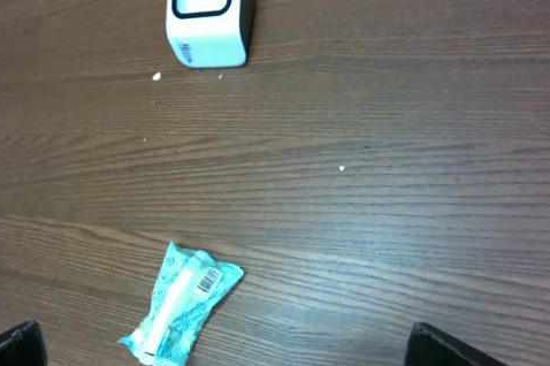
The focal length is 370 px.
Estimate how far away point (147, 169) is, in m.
0.458
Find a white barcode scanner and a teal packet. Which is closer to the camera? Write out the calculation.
White barcode scanner: at (207, 23), depth ≈ 40.7 cm
Teal packet: at (197, 280), depth ≈ 36.5 cm
Comparison: 36.5 < 40.7
Answer: teal packet
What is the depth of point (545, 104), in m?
0.334
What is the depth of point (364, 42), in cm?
40.7
